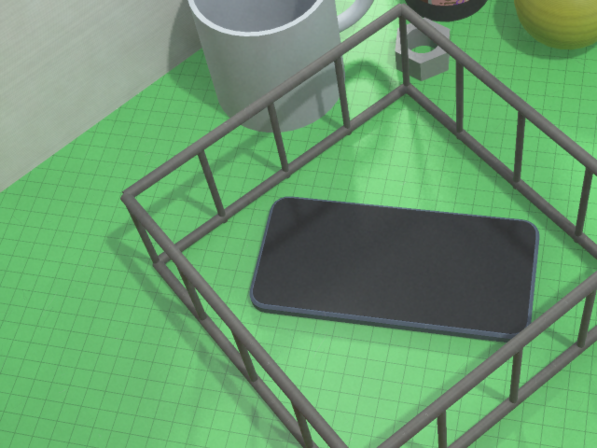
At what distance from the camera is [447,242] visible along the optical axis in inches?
23.25

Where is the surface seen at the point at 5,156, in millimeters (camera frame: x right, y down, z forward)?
(-174, -40, 642)

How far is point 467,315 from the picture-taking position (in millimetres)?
566

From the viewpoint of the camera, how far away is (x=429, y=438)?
1.776 ft

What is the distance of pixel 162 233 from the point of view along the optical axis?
1.759 ft

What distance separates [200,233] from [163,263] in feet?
0.089

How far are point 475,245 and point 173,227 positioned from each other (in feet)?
0.572

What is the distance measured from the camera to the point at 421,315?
0.569 meters

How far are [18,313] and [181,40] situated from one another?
7.86 inches

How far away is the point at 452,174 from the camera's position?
24.55 inches

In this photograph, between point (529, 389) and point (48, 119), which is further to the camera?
point (48, 119)

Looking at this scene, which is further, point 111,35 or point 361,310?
point 111,35

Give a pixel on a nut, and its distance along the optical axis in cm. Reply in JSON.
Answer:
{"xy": [426, 61], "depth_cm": 64.9}

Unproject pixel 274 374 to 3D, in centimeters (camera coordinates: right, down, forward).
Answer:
(-1.1, 6.8, 48.8)

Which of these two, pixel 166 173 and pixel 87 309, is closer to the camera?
pixel 166 173

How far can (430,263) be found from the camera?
1.918 feet

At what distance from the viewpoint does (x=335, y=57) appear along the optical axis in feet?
1.919

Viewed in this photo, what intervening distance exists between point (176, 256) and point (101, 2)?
0.176 meters
